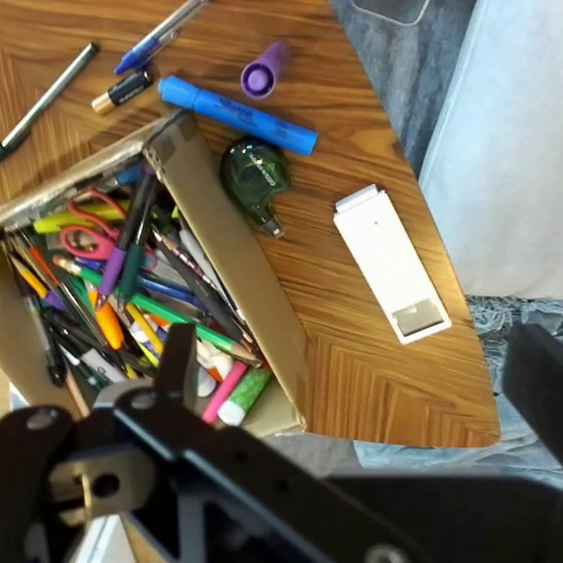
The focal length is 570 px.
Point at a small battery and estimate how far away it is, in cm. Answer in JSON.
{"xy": [137, 80], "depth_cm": 41.3}
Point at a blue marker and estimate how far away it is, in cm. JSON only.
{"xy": [182, 95], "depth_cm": 40.9}
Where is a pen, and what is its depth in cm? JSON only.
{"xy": [16, 138], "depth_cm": 45.2}
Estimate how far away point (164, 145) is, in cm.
35.9
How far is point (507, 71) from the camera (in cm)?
66.2
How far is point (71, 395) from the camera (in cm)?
50.0
